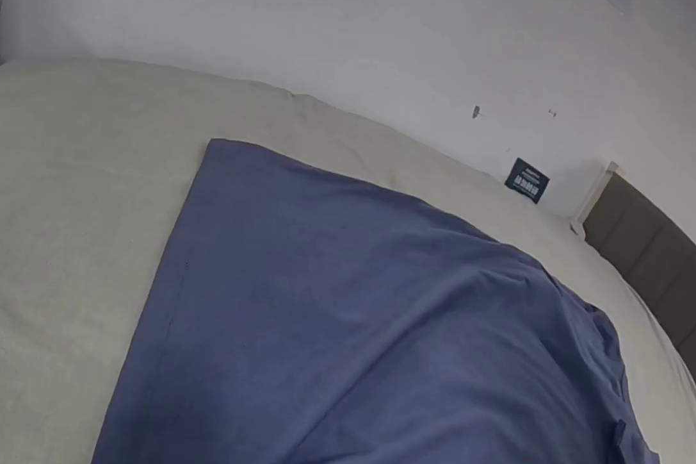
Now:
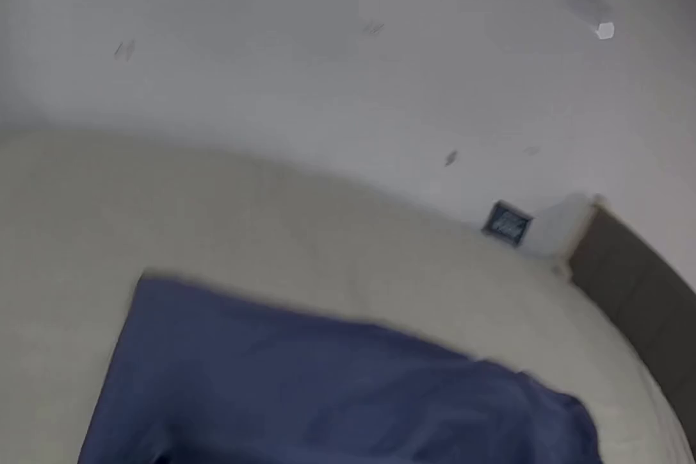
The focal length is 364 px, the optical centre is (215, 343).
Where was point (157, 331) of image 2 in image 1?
[233, 172]
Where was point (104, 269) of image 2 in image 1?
[176, 135]
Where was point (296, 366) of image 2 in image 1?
[356, 213]
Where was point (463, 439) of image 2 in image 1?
[503, 292]
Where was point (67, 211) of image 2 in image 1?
[132, 102]
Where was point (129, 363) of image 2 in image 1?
[211, 186]
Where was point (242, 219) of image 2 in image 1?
[291, 125]
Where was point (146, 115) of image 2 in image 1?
[189, 52]
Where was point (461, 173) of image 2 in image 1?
[484, 128]
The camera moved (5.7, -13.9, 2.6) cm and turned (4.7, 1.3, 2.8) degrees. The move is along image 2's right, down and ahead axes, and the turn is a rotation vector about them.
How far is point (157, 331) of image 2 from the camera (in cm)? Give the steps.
In image 1: (233, 172)
Lens distortion: too large to triangulate
Depth ≈ 34.3 cm
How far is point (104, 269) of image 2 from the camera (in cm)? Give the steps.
In image 1: (176, 135)
Lens distortion: too large to triangulate
Depth ≈ 39.9 cm
